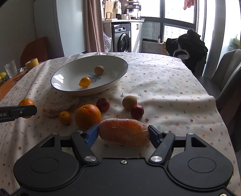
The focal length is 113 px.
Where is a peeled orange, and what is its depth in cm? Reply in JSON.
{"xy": [124, 132], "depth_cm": 12.4}
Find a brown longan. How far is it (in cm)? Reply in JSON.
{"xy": [129, 102], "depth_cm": 20.0}
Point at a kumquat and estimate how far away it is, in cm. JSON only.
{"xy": [65, 118], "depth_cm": 17.1}
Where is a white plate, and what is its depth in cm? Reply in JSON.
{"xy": [63, 75], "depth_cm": 28.4}
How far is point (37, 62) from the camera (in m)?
0.445
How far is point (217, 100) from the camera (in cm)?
62.6
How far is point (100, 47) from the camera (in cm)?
123.4
